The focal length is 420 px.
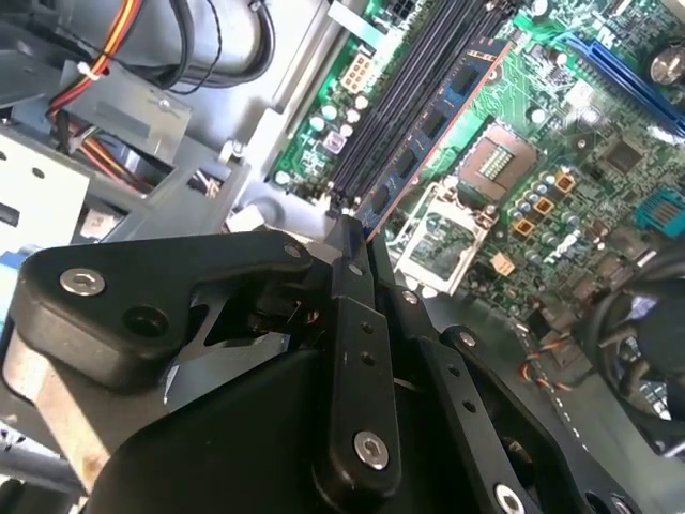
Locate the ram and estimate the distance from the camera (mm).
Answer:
(434, 127), 142 mm

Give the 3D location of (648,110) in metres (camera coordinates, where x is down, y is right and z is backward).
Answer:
(-0.088, 0.186, -0.254)

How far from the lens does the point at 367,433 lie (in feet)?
0.213

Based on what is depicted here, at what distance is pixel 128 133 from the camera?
8.51 inches

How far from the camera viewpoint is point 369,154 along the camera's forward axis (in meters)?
0.261

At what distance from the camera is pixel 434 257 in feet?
1.002

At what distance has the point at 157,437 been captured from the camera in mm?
57

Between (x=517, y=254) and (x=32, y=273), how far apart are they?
0.973 ft

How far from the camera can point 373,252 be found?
14.2 cm

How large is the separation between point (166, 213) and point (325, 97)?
0.117 metres

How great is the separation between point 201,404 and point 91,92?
7.89 inches

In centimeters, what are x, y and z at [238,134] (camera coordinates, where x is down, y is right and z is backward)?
(-7.9, -6.7, -27.4)

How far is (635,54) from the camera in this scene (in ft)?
0.782

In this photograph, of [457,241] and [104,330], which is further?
[457,241]

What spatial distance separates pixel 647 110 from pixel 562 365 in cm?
17.1

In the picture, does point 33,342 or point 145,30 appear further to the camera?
point 145,30

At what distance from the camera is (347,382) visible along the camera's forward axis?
0.238ft

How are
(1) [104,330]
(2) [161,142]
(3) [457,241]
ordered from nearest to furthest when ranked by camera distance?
1. (1) [104,330]
2. (2) [161,142]
3. (3) [457,241]
